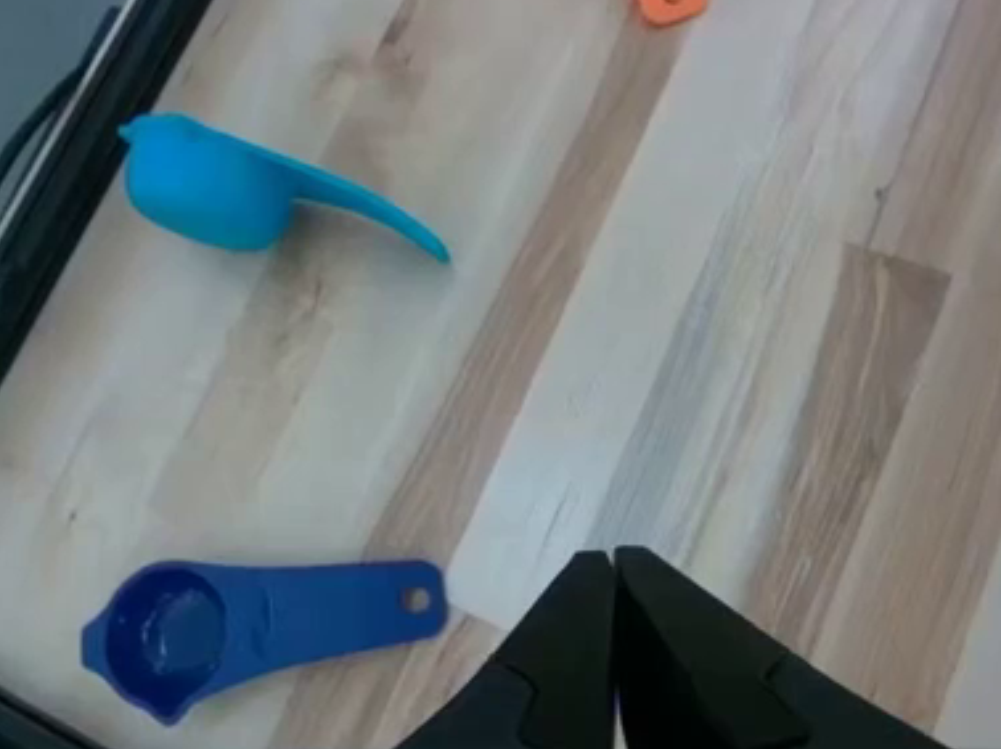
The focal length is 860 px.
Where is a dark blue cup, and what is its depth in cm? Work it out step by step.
Pixel: (244, 639)
Edge pixels: (87, 669), (411, 561)
Size in pixels = √((411 - 87)² + (669 - 561)²) = 342 px
Physical size ≈ 12.7 cm
Depth = focal length × physical size / size in pixels = 860 × 12.7 / 342 = 31.9 cm
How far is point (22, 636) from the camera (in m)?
0.352
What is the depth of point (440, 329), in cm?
35.0
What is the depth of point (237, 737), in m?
0.325
